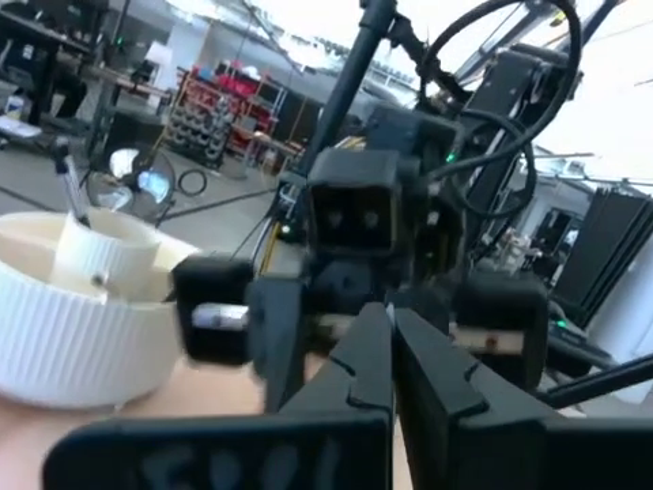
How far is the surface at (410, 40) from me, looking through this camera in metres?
0.9 metres
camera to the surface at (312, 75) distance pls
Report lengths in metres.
4.6 metres
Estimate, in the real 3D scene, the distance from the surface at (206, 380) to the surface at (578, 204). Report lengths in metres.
4.7 metres
